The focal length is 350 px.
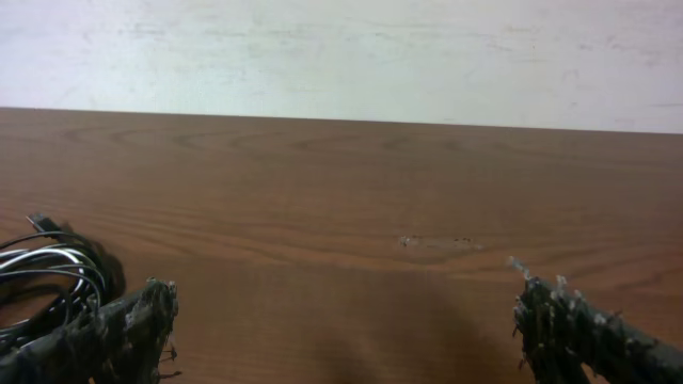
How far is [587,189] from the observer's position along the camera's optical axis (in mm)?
425

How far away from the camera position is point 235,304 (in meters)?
0.29

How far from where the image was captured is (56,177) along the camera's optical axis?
0.46 metres

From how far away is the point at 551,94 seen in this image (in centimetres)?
54.9

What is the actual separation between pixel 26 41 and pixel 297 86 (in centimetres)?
48.5

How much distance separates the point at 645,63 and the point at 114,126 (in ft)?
2.81

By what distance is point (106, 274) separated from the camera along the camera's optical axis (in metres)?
0.30

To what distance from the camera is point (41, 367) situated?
0.06 m

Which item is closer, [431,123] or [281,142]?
[281,142]

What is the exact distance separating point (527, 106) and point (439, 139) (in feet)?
0.53

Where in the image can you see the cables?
(53, 271)

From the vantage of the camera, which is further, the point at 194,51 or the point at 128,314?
the point at 194,51

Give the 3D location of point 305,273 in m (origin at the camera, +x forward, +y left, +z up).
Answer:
(0.316, 0.030, -0.076)

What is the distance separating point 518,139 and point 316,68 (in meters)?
0.34

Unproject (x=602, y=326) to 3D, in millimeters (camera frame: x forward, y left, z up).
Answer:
(66, -51, -26)

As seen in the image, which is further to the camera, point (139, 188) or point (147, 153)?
point (147, 153)

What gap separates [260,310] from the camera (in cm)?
28.3

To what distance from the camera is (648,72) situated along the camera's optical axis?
0.52m
